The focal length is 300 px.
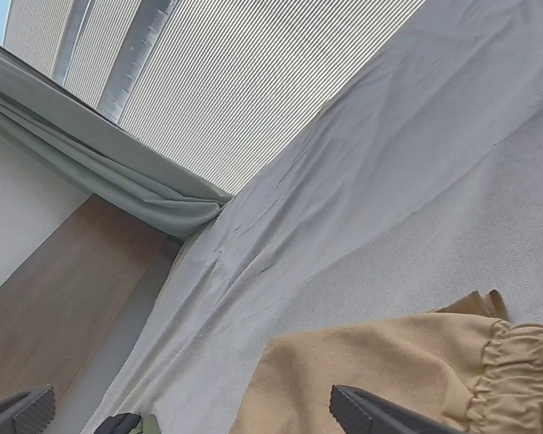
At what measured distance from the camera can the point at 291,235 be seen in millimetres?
488

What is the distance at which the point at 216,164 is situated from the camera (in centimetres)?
113.9

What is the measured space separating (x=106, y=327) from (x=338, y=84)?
1132 mm

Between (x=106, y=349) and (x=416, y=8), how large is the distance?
4.814 feet

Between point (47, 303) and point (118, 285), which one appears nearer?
point (47, 303)

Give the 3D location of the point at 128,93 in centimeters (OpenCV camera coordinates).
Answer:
(-52.3, -48.8, 101.6)

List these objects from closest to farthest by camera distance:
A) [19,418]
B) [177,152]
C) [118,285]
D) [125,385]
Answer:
[19,418]
[125,385]
[118,285]
[177,152]

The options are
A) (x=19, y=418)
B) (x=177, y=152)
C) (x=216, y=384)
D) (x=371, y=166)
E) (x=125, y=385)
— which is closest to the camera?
(x=19, y=418)

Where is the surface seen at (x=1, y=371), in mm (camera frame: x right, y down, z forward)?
(-753, 449, 557)

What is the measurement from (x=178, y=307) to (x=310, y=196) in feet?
1.452

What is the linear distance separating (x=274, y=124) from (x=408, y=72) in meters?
0.585

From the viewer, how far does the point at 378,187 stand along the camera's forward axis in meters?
0.372

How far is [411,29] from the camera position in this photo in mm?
645

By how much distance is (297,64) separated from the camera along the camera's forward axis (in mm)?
941

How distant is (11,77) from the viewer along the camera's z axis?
0.866 meters

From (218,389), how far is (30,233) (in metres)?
1.038

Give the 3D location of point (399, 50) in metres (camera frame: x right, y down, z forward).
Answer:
(0.300, -0.363, 0.624)

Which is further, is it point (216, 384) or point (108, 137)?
point (108, 137)

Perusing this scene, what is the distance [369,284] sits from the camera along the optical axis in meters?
0.273

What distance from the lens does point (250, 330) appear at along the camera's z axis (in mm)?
378

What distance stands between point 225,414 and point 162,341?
1.267 ft

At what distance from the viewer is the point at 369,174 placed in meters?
0.411
